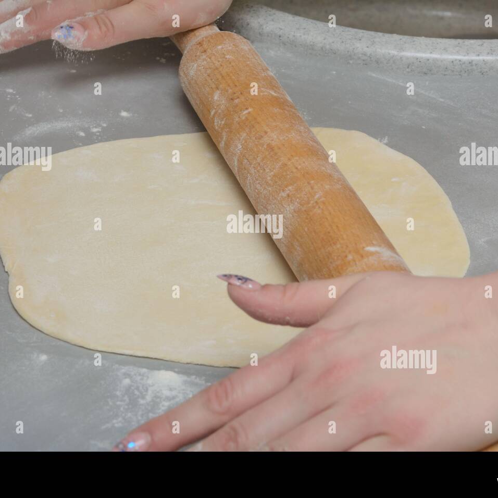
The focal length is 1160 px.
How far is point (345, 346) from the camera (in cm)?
43.3
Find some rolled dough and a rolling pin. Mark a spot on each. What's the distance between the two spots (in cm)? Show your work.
Rolled dough: at (181, 243), depth: about 57.3 cm
Rolling pin: at (279, 160), depth: about 56.2 cm
Offset across the image: about 6.3 cm
Depth offset = 57.3 - 56.2 = 1.1 cm
Distance = sqrt(offset across the image^2 + depth offset^2) = sqrt(6.3^2 + 1.1^2) = 6.4 cm
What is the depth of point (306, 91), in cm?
69.9
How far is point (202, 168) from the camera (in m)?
0.628
